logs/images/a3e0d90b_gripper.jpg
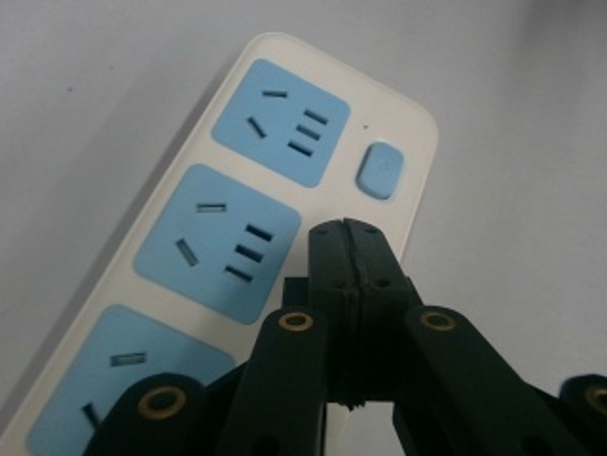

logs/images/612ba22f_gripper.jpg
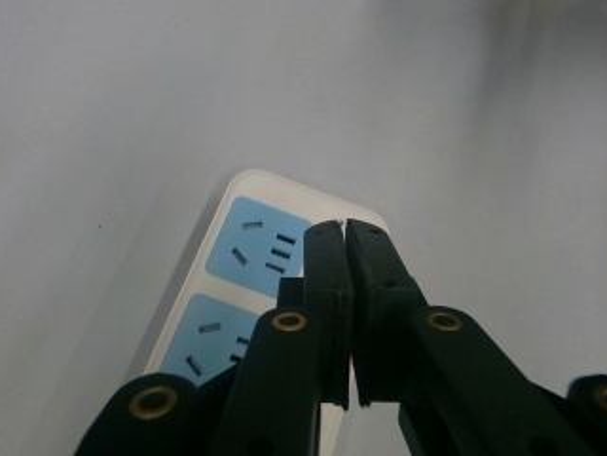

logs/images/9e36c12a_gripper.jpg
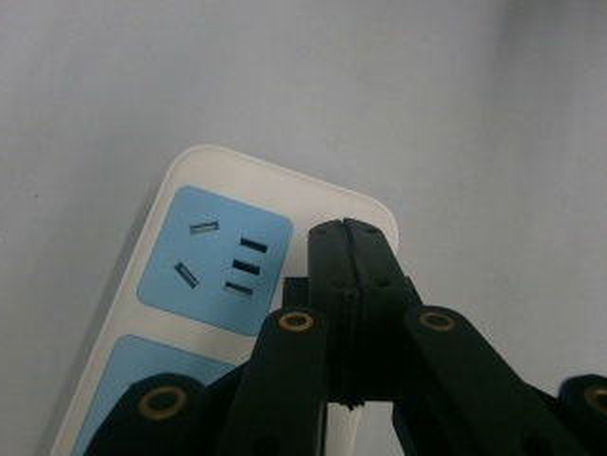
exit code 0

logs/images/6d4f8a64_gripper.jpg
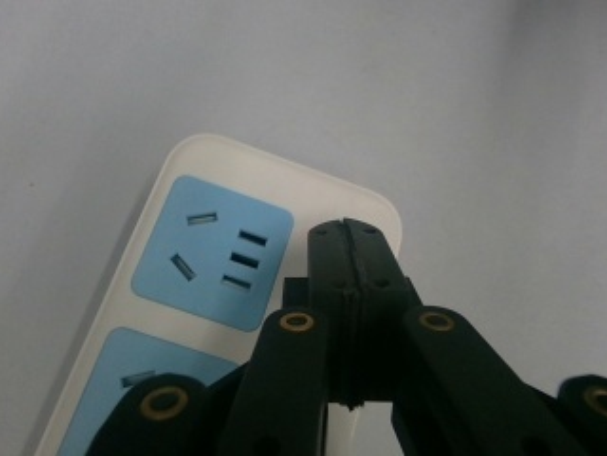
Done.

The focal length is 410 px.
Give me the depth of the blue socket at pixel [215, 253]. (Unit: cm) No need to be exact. The blue socket at pixel [215, 253] sits 11 cm from the camera.
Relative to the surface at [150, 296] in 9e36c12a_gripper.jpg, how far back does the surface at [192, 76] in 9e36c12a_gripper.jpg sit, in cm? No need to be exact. The surface at [192, 76] in 9e36c12a_gripper.jpg sits deeper in the scene than the surface at [150, 296] in 9e36c12a_gripper.jpg, by 5 cm.
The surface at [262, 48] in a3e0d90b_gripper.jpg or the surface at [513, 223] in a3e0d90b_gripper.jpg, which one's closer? Of the surface at [262, 48] in a3e0d90b_gripper.jpg and the surface at [513, 223] in a3e0d90b_gripper.jpg, the one nearer the lens is the surface at [262, 48] in a3e0d90b_gripper.jpg.
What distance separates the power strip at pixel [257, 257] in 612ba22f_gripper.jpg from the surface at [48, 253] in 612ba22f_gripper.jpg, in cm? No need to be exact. The Euclidean distance from the power strip at pixel [257, 257] in 612ba22f_gripper.jpg to the surface at [48, 253] in 612ba22f_gripper.jpg measures 10 cm.
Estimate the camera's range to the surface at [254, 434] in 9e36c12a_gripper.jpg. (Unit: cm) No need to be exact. The surface at [254, 434] in 9e36c12a_gripper.jpg appears at a camera distance of 5 cm.
